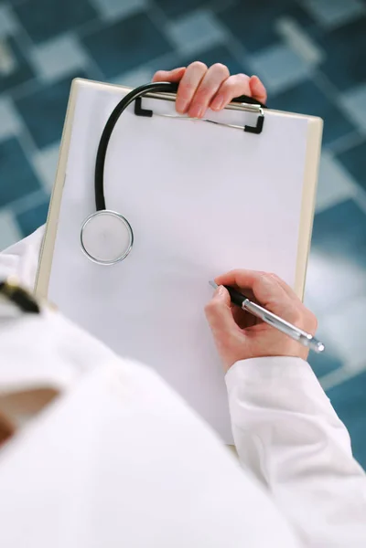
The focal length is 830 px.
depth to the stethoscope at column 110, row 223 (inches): 28
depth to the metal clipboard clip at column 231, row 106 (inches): 29
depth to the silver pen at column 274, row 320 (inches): 26
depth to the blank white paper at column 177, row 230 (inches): 28
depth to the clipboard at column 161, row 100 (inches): 29
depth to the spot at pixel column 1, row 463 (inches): 17
